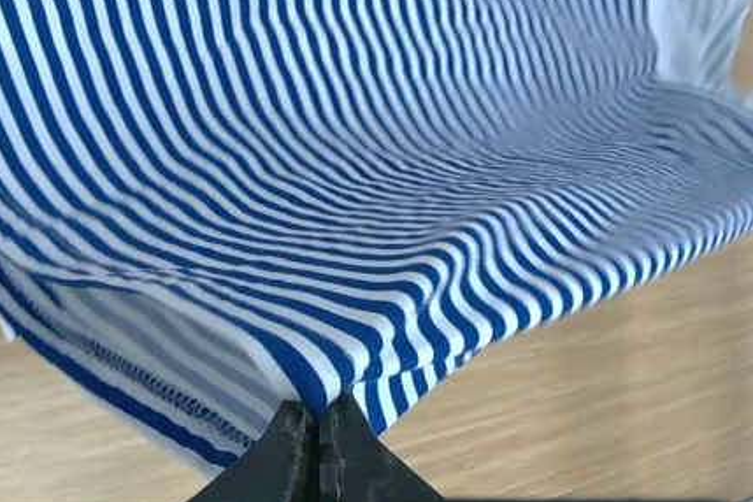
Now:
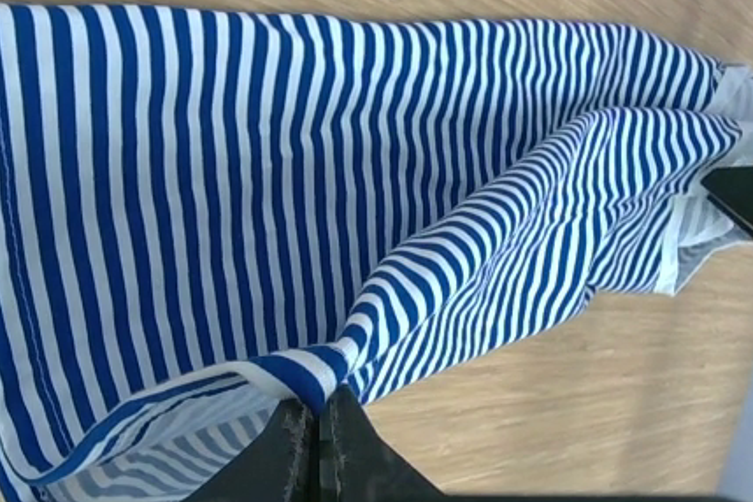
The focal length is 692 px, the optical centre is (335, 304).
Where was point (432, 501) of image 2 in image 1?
on the gripper
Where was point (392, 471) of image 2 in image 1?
on the gripper
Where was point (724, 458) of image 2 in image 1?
out of view
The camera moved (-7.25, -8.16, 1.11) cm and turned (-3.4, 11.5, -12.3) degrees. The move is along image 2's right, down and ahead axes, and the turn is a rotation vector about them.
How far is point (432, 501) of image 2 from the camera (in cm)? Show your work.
In image 1: it moves with the camera, so can't triangulate
Depth by eye: about 3.4 cm
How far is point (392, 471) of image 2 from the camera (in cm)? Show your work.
In image 1: it moves with the camera, so can't triangulate
Depth by eye: about 9.1 cm
